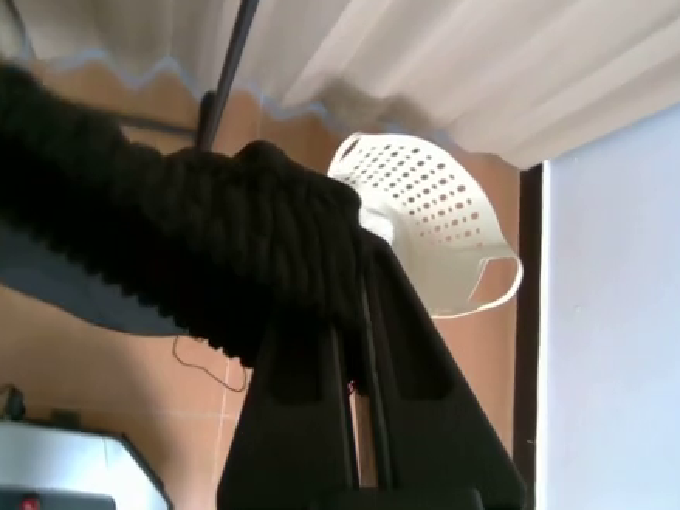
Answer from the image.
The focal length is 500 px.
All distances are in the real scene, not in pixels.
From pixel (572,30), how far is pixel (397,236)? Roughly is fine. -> about 62 cm
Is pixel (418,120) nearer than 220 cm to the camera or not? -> yes
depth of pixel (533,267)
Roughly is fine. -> about 148 cm
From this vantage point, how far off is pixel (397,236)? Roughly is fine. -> about 138 cm
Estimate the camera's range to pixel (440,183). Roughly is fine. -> about 119 cm
